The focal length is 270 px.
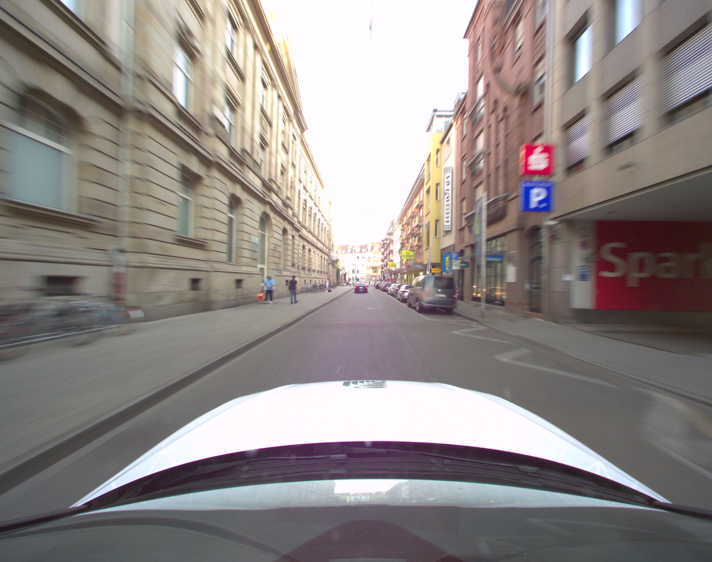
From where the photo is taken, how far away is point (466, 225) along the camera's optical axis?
1952cm

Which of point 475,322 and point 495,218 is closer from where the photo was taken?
point 475,322

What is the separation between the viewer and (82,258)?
23.2 feet

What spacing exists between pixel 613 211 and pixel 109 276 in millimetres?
16254

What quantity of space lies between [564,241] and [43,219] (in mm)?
16101

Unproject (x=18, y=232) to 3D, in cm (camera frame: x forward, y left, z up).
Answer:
(591, 759, 104)

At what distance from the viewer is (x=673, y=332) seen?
9099 mm

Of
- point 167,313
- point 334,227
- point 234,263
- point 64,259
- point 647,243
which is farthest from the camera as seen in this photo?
point 334,227

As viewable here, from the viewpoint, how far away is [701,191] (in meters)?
7.19

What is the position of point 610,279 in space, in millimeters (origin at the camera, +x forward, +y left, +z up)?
(10427, -9756, 10)

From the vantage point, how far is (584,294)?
34.2ft

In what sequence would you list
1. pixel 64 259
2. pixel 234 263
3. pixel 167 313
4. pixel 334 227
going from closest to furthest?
pixel 64 259 → pixel 167 313 → pixel 234 263 → pixel 334 227

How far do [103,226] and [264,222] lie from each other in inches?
452

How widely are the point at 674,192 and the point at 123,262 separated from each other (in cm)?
1587

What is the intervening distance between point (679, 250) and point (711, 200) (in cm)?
331

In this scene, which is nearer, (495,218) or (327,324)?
(327,324)

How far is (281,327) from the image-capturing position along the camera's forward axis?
8.51 m

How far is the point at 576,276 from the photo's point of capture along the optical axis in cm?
1044

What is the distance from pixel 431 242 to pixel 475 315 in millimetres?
15911

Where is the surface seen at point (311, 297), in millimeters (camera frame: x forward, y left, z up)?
(23109, 4299, -1564)

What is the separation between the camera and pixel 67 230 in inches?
270

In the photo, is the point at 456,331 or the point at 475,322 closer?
the point at 456,331

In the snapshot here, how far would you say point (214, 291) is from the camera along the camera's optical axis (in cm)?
1150
